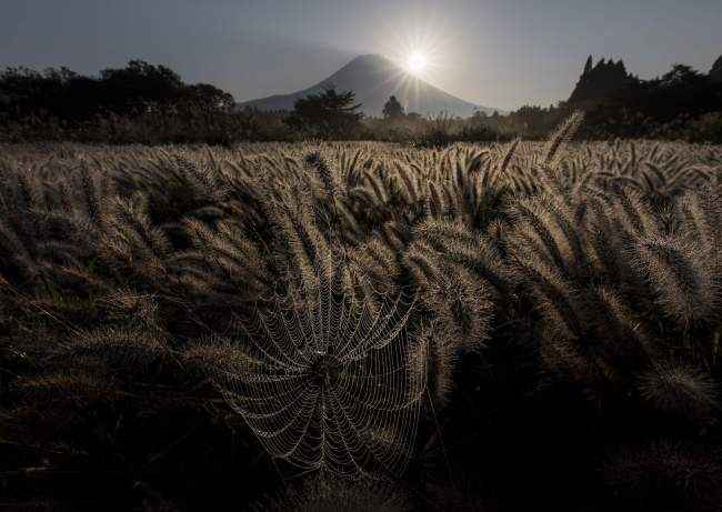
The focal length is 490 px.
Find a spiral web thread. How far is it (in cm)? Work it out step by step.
Position in the image: (330, 381)
Opposite edges: (257, 310), (410, 454)
Size in the image = sqrt((410 - 257)**2 + (454 - 310)**2) = 210 px
Real size ~ 25.0 cm
Distance = focal length * real size / size in the image = 490 * 25.0 / 210 = 58.3 cm
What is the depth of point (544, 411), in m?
0.546
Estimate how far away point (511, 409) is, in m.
0.549
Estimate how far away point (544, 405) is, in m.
0.548
